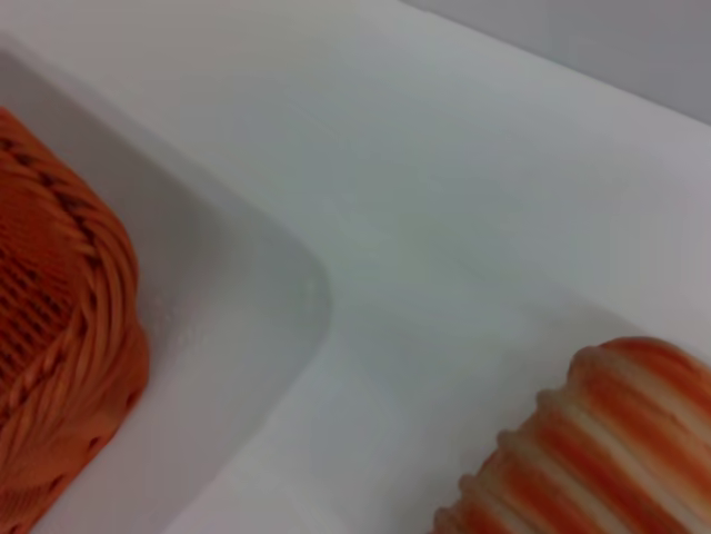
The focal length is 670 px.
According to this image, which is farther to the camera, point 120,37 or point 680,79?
point 120,37

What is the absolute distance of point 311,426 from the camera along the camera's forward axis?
0.243 meters

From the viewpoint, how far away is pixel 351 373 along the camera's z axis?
0.813ft

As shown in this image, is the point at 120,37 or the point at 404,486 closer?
the point at 404,486

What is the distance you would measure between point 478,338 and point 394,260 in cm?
4.5

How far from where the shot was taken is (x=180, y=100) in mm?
318

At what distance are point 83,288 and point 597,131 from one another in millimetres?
196

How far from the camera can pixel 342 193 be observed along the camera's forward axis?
28.0cm

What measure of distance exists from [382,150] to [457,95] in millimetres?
40

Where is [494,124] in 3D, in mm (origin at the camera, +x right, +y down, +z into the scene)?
(54, -59, 278)

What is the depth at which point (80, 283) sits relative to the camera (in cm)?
18.0

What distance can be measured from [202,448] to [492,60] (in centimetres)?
19.7

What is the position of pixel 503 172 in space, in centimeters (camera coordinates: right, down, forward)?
(5.6, -3.8, 26.8)

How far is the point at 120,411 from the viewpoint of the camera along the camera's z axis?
242 mm

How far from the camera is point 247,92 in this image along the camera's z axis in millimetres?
312

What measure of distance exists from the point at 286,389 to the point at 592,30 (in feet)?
0.584

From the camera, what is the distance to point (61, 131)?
326 millimetres

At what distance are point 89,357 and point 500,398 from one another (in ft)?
0.440

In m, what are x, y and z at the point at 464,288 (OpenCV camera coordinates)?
(0.038, 0.008, 0.252)

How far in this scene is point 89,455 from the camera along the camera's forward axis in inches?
9.57
